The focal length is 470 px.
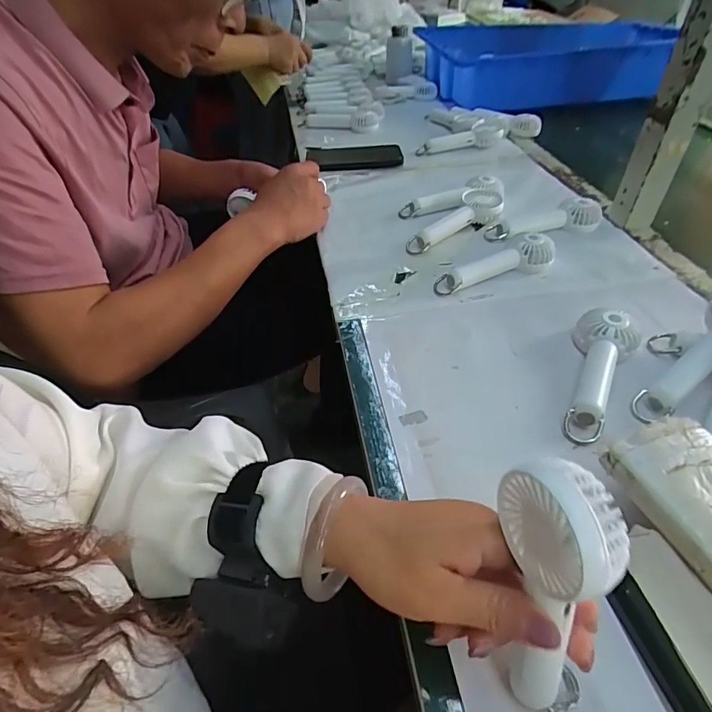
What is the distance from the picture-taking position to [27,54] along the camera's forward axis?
0.46 metres

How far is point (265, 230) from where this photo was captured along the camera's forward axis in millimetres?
561

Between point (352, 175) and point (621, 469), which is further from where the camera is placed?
point (352, 175)

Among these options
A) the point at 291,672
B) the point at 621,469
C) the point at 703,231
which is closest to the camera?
the point at 621,469

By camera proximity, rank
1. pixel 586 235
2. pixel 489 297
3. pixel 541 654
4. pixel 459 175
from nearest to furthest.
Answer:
pixel 541 654, pixel 489 297, pixel 586 235, pixel 459 175

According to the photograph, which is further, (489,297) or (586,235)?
(586,235)

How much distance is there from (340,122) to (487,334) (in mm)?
671

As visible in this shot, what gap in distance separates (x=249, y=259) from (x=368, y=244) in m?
0.16

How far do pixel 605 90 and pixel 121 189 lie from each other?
1.03 m

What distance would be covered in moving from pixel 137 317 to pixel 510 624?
0.42 metres

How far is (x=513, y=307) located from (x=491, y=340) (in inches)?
2.47

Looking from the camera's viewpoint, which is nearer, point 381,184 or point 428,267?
point 428,267

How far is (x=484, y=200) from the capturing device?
63.7cm

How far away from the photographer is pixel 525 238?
56.3 cm

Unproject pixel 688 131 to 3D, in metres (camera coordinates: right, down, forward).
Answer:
(0.391, -0.264, 0.549)

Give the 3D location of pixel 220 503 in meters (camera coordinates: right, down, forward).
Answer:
(-0.083, 0.090, 0.284)

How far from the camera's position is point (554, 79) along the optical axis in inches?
40.13

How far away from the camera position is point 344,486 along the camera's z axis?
0.911 feet

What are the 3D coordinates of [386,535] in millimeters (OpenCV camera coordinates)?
(16, 92, 240)

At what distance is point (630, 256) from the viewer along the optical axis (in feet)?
1.93

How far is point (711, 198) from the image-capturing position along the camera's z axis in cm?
96.3

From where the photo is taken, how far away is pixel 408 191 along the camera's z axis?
2.292ft

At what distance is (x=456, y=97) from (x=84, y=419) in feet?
3.48
